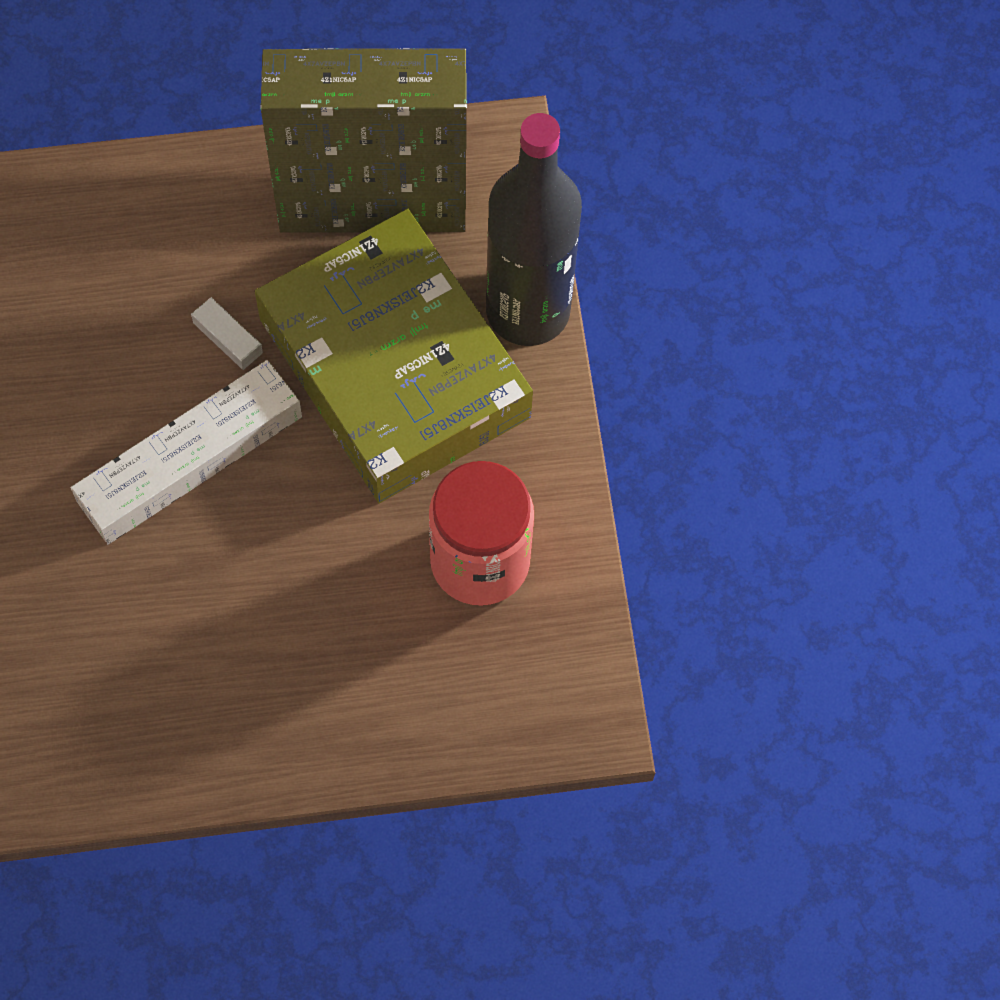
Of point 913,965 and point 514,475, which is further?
point 913,965

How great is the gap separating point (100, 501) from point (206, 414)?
117mm

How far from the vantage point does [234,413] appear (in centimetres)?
186.1

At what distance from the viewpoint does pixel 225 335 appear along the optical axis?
190.6cm

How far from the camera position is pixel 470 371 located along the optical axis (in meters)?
1.855

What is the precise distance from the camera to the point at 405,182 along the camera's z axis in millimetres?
1887

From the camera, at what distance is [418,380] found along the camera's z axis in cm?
185.1

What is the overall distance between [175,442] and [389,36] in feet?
4.418

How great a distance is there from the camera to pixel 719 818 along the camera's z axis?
8.676 feet

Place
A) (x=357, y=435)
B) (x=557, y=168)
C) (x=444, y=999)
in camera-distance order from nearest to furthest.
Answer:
(x=557, y=168) → (x=357, y=435) → (x=444, y=999)

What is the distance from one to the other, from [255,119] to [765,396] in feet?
2.624

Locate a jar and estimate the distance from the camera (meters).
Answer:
(480, 533), 1.727 meters

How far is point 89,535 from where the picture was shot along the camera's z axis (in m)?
1.857

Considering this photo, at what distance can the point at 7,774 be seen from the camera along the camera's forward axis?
5.834ft

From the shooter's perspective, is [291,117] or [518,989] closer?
[291,117]

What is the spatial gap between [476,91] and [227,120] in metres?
0.346

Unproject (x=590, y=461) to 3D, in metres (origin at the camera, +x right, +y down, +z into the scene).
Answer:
(0.079, -0.033, 1.891)

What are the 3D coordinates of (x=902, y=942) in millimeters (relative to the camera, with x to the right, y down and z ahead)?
(480, 527, 2593)
